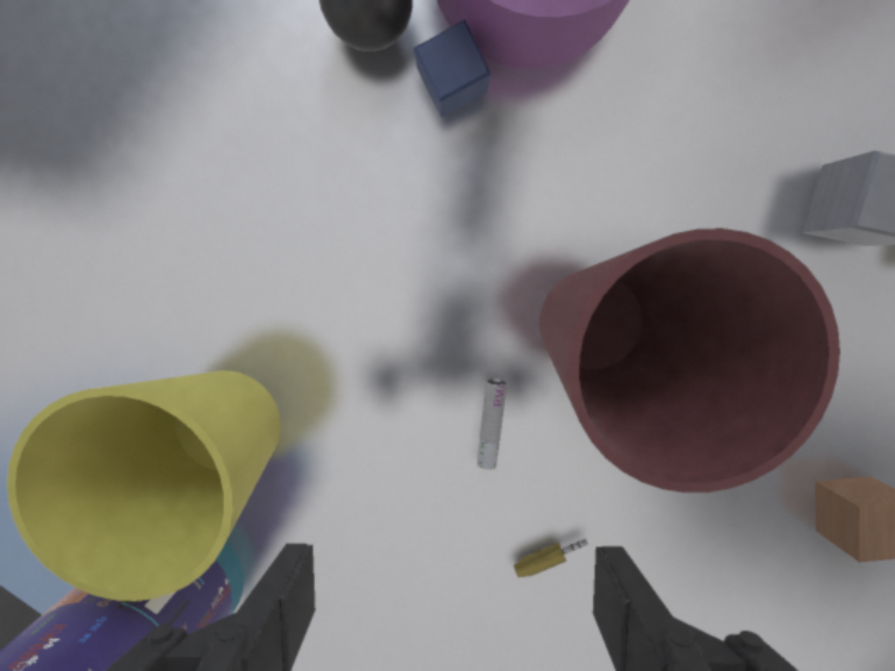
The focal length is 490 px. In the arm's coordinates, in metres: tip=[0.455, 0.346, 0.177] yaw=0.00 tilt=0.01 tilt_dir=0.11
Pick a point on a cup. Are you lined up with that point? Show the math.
Cup: at (695, 357)
Spot straight below the gripper: (452, 447)
Error right in the picture: about 0.096 m
Error up in the picture: about 0.057 m
Picture right, in the arm's axes = (cos(yaw), sin(yaw)) = (cos(0.00), sin(0.00)) = (1.000, 0.000)
Picture up, in the arm's axes = (-sin(yaw), cos(yaw)) = (0.000, 1.000)
Move = error right * picture right + error up * picture up = 0.096 * (1.000, 0.000) + 0.057 * (0.000, 1.000) = (0.096, 0.057) m
New position = tip + move = (0.455, 0.346) + (0.096, 0.057) = (0.551, 0.403) m
Length of the move = sqrt(0.096^2 + 0.057^2) = 0.112 m
Lined up (within 0.02 m)? 0.112 >= 0.02, so no
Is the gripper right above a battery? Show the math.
Battery: at (491, 424)
Spot straight below the gripper: (452, 447)
Error right in the picture: about 0.019 m
Error up in the picture: about 0.016 m
Picture right, in the arm's axes = (cos(yaw), sin(yaw)) = (cos(0.00), sin(0.00)) = (1.000, 0.000)
Picture up, in the arm's axes = (-sin(yaw), cos(yaw)) = (0.000, 1.000)
Move = error right * picture right + error up * picture up = 0.019 * (1.000, 0.000) + 0.016 * (0.000, 1.000) = (0.019, 0.016) m
New position = tip + move = (0.455, 0.346) + (0.019, 0.016) = (0.474, 0.362) m
Length of the move = sqrt(0.019^2 + 0.016^2) = 0.025 m
Lined up (within 0.02 m)? 0.025 >= 0.02, so no
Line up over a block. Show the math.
Block: at (452, 69)
Spot straight below the gripper: (452, 447)
Error right in the picture: about -0.001 m
Error up in the picture: about 0.175 m
Picture right, in the arm's axes = (cos(yaw), sin(yaw)) = (cos(0.00), sin(0.00)) = (1.000, 0.000)
Picture up, in the arm's axes = (-sin(yaw), cos(yaw)) = (0.000, 1.000)
Move = error right * picture right + error up * picture up = -0.001 * (1.000, 0.000) + 0.175 * (0.000, 1.000) = (-0.001, 0.175) m
New position = tip + move = (0.455, 0.346) + (-0.001, 0.175) = (0.454, 0.521) m
Length of the move = sqrt((-0.001)^2 + 0.175^2) = 0.175 m
Lined up already (within 0.02 m)? 0.175 >= 0.02, so no
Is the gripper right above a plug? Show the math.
Plug: at (546, 558)
Spot straight below the gripper: (452, 447)
Error right in the picture: about 0.048 m
Error up in the picture: about -0.056 m
Picture right, in the arm's axes = (cos(yaw), sin(yaw)) = (cos(0.00), sin(0.00)) = (1.000, 0.000)
Picture up, in the arm's axes = (-sin(yaw), cos(yaw)) = (0.000, 1.000)
Move = error right * picture right + error up * picture up = 0.048 * (1.000, 0.000) + (-0.056) * (0.000, 1.000) = (0.048, -0.056) m
New position = tip + move = (0.455, 0.346) + (0.048, -0.056) = (0.503, 0.290) m
Length of the move = sqrt(0.048^2 + (-0.056)^2) = 0.074 m
Lined up (within 0.02 m)? 0.074 >= 0.02, so no
